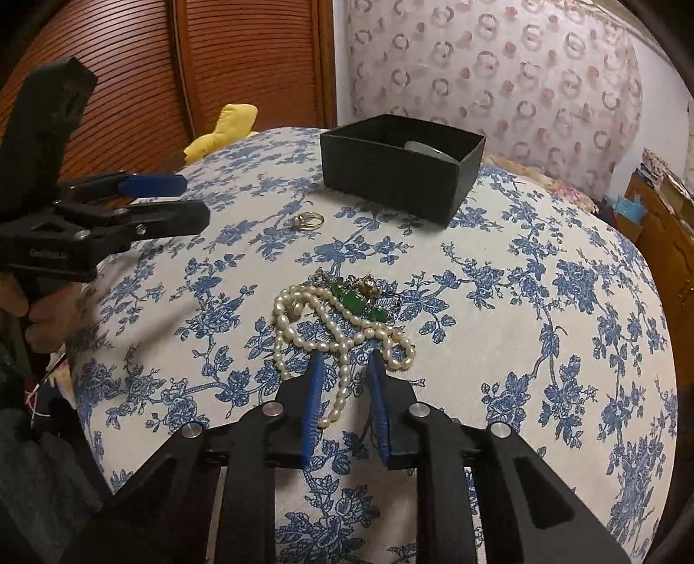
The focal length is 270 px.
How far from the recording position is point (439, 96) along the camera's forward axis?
4.921ft

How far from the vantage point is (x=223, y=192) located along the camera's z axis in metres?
0.27

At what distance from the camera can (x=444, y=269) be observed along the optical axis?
17.3 centimetres

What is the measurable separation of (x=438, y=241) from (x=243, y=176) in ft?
0.80

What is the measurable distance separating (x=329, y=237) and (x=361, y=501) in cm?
17.2

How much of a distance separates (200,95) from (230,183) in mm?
712

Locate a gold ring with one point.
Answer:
(309,221)

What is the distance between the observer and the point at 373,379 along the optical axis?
10.3 centimetres

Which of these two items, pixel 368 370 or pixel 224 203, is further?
pixel 224 203

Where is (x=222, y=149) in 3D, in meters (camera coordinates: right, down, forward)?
(-0.215, -0.250, 0.383)

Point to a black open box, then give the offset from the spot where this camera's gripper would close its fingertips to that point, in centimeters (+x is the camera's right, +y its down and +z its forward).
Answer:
[399, 169], offset (4.1, -13.3, 6.1)

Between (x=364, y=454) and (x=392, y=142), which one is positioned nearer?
(x=364, y=454)

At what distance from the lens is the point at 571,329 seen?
0.13 meters

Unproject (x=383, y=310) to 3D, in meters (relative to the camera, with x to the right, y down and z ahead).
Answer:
(0.022, 0.010, 0.152)

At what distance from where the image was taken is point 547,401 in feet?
0.35

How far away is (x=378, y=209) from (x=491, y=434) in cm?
19.8

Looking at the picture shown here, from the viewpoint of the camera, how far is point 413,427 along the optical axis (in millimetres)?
73

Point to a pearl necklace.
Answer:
(343, 334)

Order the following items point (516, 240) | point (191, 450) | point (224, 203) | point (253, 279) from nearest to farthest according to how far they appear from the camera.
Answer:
point (191, 450), point (253, 279), point (516, 240), point (224, 203)

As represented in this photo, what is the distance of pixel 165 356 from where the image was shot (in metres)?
0.13
